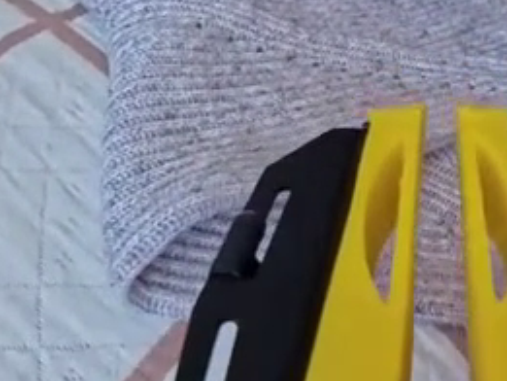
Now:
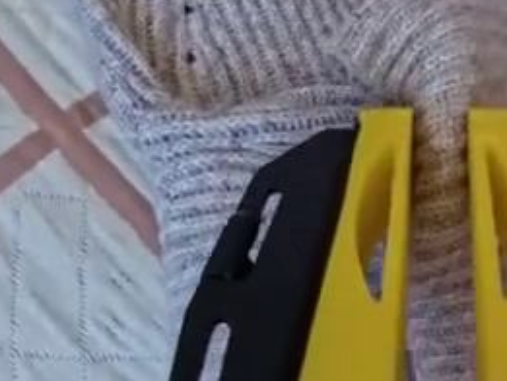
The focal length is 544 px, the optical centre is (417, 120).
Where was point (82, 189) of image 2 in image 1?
[64, 47]
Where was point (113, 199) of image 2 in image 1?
[84, 51]
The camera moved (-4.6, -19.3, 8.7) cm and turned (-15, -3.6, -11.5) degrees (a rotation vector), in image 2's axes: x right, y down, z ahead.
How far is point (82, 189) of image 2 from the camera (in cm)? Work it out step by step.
In image 1: (64, 47)
Lens distortion: too large to triangulate
Depth ≈ 19.8 cm
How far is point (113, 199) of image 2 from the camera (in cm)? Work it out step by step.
In image 1: (84, 51)
Lens distortion: too large to triangulate
Depth ≈ 20.2 cm
